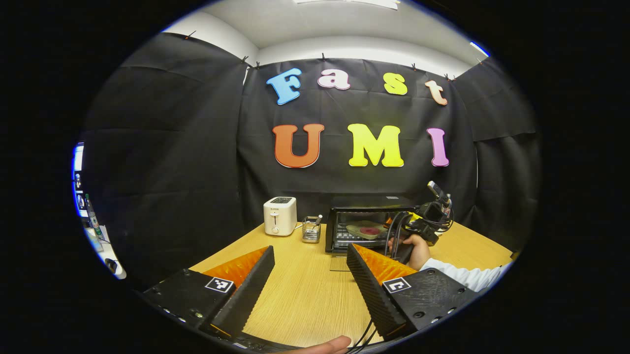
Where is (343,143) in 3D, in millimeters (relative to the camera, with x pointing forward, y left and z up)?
(816, -162, 226)

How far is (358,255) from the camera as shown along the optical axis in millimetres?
115

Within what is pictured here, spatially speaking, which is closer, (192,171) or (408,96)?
(192,171)

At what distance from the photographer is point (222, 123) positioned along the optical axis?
2.256ft

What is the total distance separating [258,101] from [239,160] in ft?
1.484

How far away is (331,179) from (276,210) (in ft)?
1.188

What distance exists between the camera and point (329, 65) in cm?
82.1

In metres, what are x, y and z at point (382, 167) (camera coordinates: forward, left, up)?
(0.776, -0.369, 0.080)

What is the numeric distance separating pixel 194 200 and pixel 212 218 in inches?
5.79

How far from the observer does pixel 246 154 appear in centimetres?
84.3

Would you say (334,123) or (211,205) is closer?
(211,205)

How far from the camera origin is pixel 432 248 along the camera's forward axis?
39.0 cm

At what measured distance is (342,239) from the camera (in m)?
0.485

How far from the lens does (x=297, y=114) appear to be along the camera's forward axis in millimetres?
854

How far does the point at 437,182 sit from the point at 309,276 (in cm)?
88.6

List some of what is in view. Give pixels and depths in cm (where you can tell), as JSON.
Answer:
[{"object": "toaster", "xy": [279, 215], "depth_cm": 57.4}, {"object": "white sleeve", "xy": [467, 275]}, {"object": "oven", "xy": [366, 221], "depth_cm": 59.6}, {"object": "small wire basket", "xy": [311, 230]}, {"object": "table", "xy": [305, 295], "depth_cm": 26.4}]

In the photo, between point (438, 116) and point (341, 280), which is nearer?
point (341, 280)

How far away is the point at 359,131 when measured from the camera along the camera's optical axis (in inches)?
31.78
